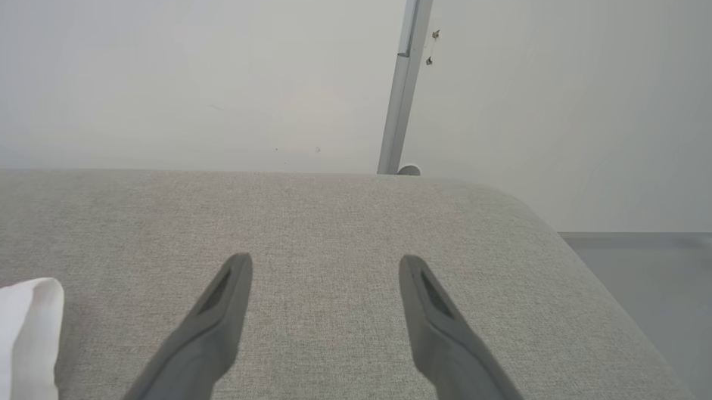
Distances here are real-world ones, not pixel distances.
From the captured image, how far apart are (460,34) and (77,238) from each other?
1.864 ft

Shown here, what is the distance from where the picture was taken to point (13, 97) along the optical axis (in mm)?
435

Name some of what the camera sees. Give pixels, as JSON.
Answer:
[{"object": "metal post", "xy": [408, 57]}]

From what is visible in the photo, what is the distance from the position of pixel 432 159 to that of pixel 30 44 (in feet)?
2.042

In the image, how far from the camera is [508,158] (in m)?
0.735

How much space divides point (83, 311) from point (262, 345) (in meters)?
0.116

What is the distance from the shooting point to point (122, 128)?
1.602 ft

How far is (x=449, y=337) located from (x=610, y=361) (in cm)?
25.5

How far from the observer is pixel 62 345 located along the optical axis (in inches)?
7.83

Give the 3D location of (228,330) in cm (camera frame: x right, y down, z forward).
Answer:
(-3.0, 3.0, 8.4)

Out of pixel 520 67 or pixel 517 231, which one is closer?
pixel 517 231

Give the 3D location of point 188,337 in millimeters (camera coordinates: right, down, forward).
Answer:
(-36, 29, 77)

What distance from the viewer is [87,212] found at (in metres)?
0.297

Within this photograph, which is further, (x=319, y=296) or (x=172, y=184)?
(x=172, y=184)

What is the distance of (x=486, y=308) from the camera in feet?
0.922

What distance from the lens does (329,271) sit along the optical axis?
0.926 ft

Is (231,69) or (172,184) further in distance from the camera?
(231,69)

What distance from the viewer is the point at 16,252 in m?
0.248
